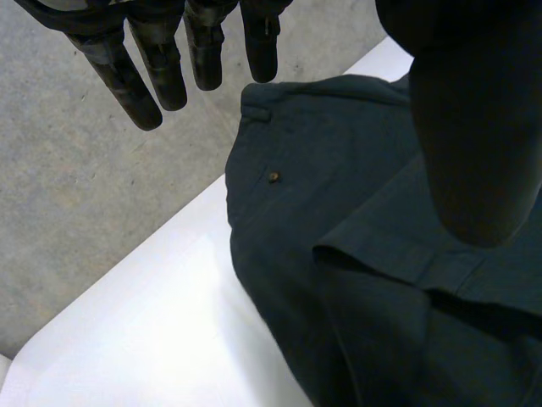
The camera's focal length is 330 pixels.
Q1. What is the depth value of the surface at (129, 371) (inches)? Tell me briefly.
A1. Looks like 15.6 inches.

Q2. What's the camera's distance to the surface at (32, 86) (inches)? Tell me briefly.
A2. Depth: 20.4 inches.

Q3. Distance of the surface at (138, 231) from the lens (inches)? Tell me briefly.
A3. Depth: 25.3 inches.

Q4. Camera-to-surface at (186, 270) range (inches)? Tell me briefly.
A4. 20.0 inches or so.

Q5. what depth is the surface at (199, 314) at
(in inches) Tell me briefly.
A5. About 17.0 inches from the camera.

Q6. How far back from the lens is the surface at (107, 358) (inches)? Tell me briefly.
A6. Depth: 16.9 inches.

